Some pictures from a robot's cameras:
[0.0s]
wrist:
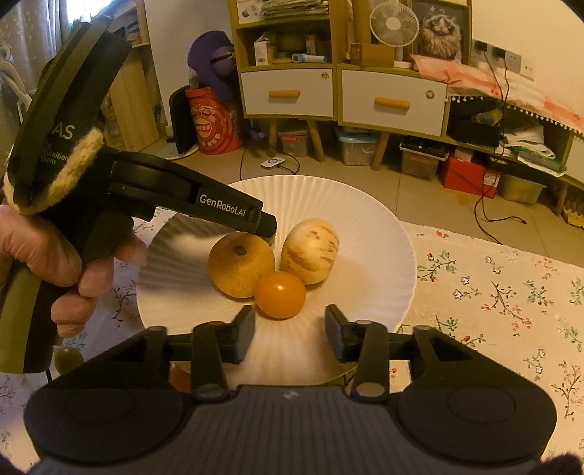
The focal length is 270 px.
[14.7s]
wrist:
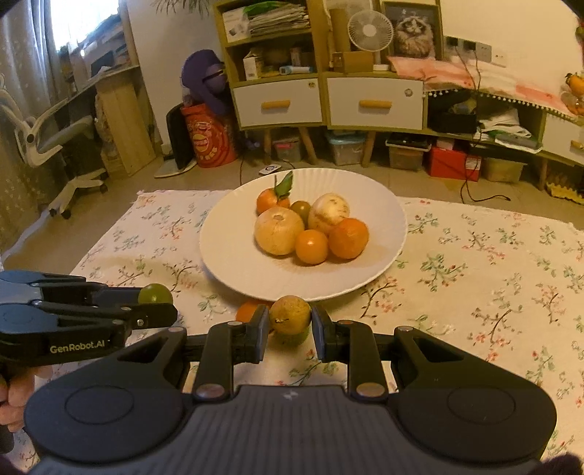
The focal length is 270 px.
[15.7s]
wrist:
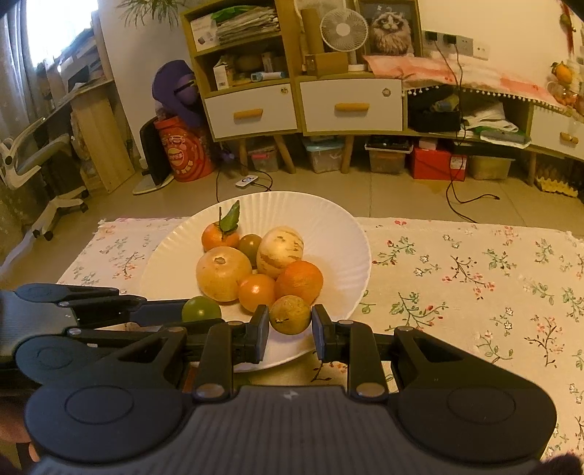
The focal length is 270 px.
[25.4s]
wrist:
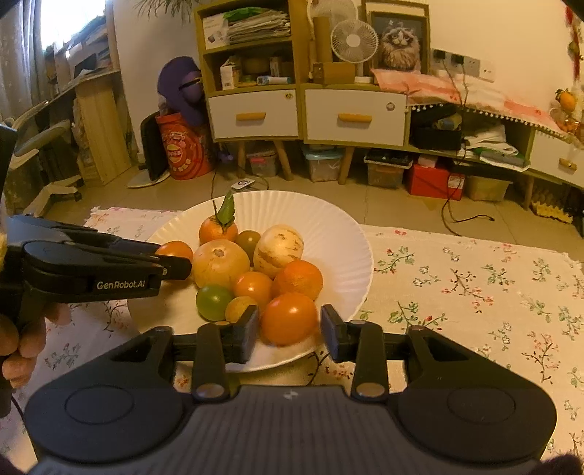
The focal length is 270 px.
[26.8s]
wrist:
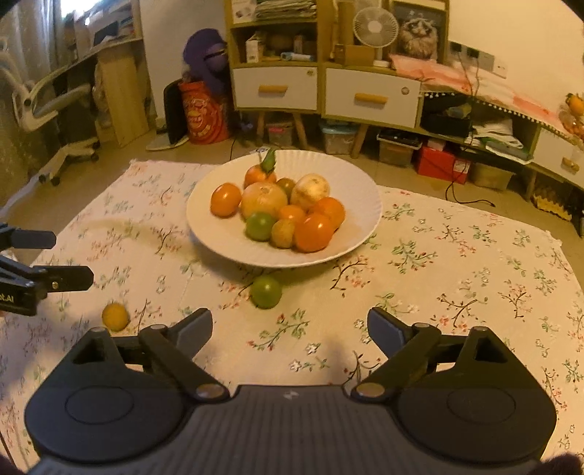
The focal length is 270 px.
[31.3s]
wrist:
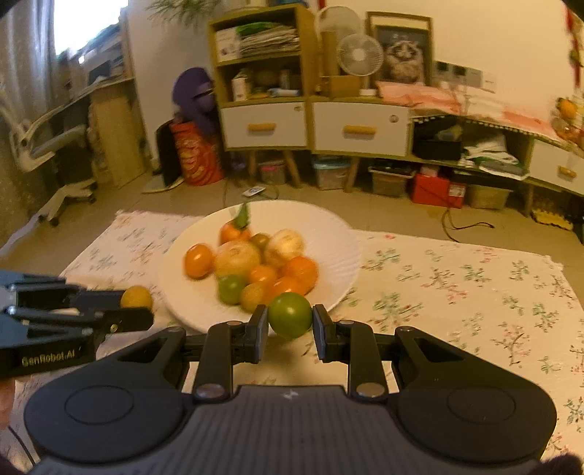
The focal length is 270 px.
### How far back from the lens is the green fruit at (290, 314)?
0.138 metres.

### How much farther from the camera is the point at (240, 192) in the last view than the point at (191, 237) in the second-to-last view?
0.933 metres.

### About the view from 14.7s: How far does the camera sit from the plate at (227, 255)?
0.261 metres.

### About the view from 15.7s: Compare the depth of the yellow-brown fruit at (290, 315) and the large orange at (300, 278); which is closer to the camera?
The yellow-brown fruit.

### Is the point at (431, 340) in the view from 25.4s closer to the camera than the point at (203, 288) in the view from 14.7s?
Yes.

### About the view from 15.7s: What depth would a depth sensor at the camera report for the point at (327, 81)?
0.809 metres.

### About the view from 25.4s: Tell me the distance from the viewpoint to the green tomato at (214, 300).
0.191 metres.

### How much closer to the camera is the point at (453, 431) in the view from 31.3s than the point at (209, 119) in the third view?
0.967 metres.

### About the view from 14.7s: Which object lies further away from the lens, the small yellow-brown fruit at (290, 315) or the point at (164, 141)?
The point at (164, 141).

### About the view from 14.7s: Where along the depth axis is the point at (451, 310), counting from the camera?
0.204 metres.

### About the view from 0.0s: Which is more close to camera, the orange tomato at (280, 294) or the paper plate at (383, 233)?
The orange tomato.

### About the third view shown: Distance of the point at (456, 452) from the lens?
0.032 metres.

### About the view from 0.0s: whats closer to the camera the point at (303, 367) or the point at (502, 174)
The point at (303, 367).

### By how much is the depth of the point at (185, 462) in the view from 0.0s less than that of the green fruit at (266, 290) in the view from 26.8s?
0.194 metres.

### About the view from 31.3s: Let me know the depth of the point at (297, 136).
1.020 metres.

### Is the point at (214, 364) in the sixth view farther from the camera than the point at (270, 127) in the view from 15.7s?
No.

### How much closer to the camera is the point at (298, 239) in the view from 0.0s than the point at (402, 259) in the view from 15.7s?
0.059 metres.

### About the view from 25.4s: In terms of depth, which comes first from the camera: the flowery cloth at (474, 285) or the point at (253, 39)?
The flowery cloth at (474, 285).

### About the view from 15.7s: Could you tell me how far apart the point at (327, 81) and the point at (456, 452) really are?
0.995 metres.

